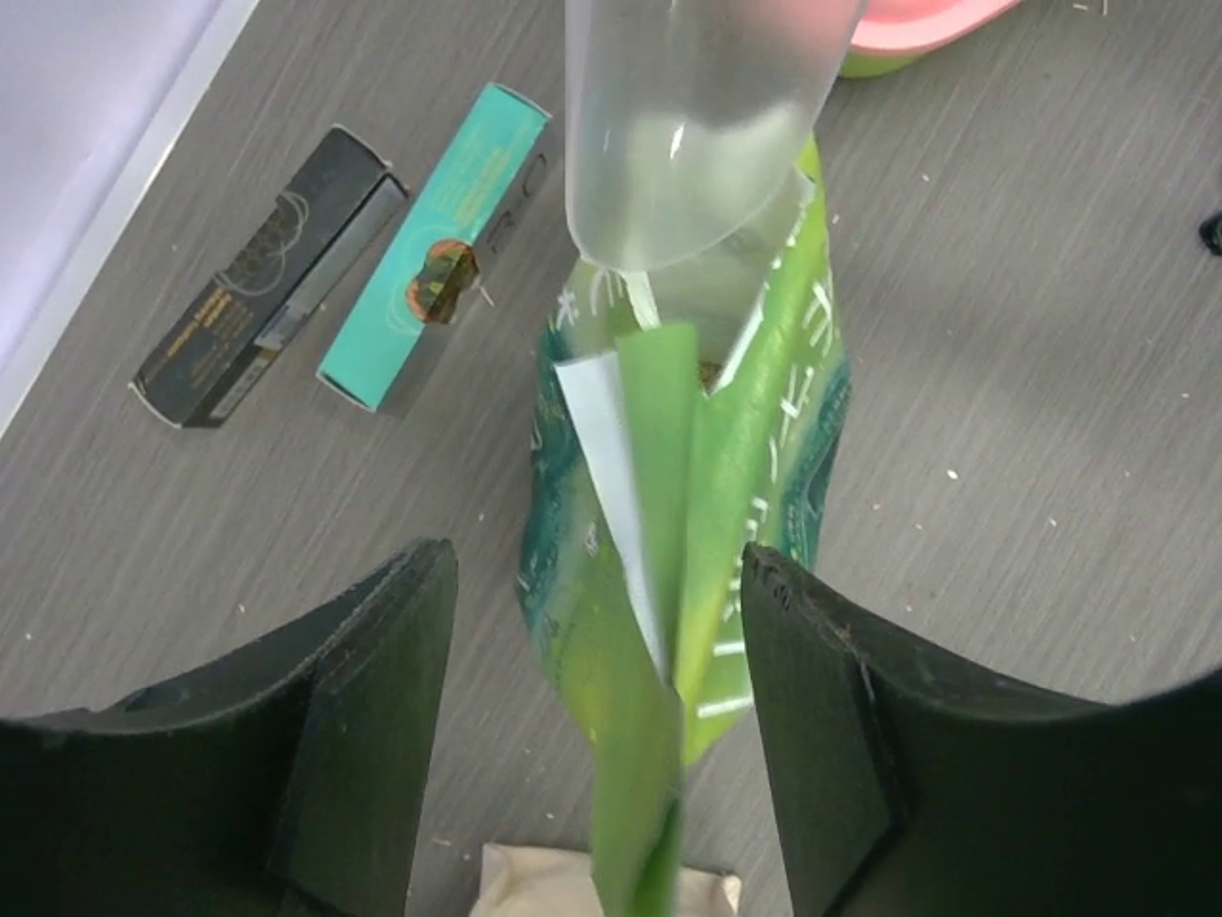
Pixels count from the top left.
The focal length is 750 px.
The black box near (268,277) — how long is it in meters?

0.188 m

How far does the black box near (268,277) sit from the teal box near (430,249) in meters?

0.092 m

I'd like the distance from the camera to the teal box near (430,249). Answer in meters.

0.404 m

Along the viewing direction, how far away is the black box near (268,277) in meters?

0.410 m

